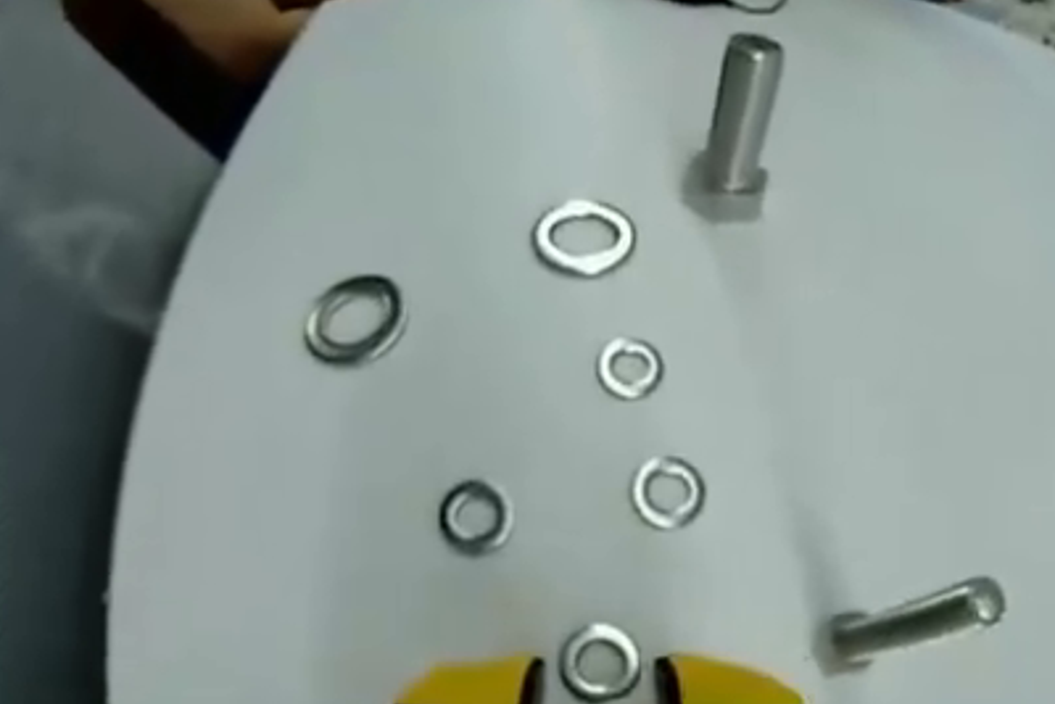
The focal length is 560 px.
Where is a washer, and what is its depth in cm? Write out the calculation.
Position in the image: (549, 238)
Edges: (533, 228), (632, 248)
Size in the image = √((632 − 533)² + (248 − 228)²) = 101 px
Real size ≈ 3.5 cm
Distance = focal length × real size ÷ size in the image = 560 × 3.5 ÷ 101 = 19.4 cm
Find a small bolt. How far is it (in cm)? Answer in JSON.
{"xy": [916, 615], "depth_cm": 8.5}
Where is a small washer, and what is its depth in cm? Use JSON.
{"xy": [605, 660], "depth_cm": 12.3}
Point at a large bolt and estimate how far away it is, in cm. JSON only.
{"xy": [734, 114], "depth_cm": 15.9}
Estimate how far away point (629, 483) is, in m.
0.145
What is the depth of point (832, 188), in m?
0.203
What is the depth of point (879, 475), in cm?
14.3
